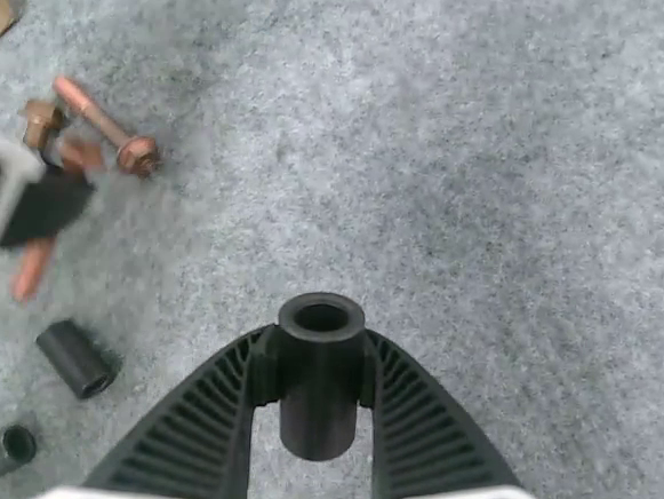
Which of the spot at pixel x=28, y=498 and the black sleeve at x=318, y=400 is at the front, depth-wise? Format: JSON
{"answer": "black sleeve at x=318, y=400"}

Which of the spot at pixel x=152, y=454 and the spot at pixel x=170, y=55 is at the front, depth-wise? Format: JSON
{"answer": "spot at pixel x=152, y=454"}

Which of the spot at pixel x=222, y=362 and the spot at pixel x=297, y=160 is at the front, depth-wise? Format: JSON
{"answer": "spot at pixel x=222, y=362"}

